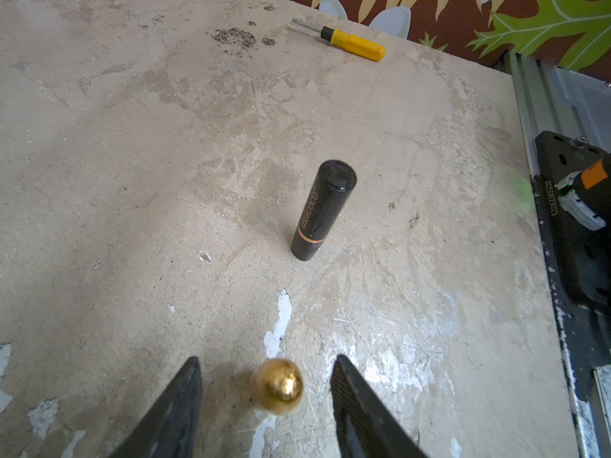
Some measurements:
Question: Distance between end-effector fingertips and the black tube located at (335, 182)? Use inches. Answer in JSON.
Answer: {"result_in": 3.3}

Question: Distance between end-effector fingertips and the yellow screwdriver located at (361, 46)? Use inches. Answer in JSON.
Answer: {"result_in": 15.4}

